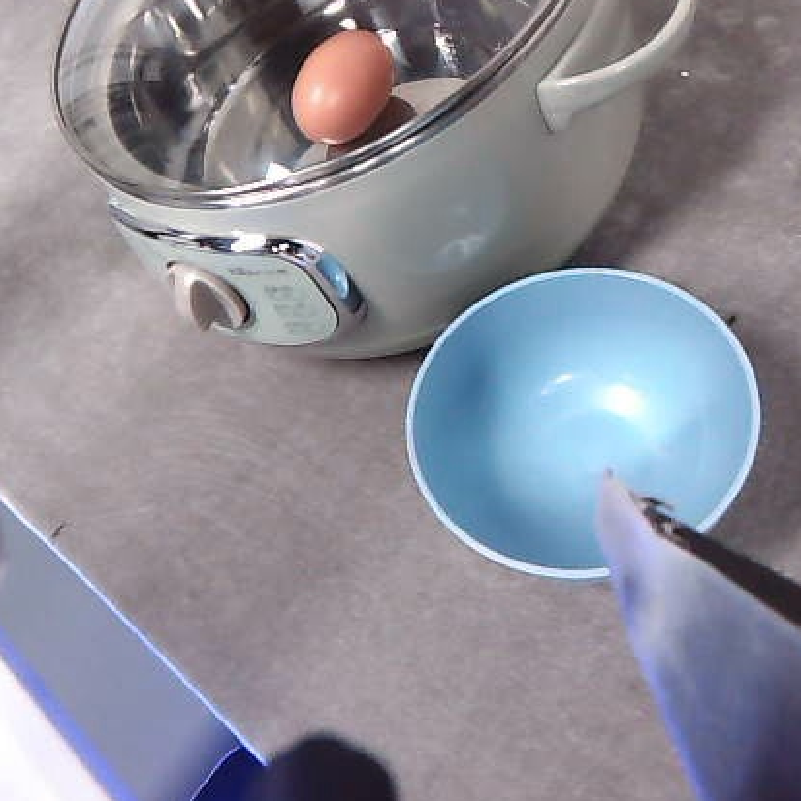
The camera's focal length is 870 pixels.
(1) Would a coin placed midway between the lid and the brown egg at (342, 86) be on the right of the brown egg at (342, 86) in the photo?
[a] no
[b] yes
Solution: [a]
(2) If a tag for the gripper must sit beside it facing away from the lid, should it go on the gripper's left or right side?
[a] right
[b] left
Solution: [a]
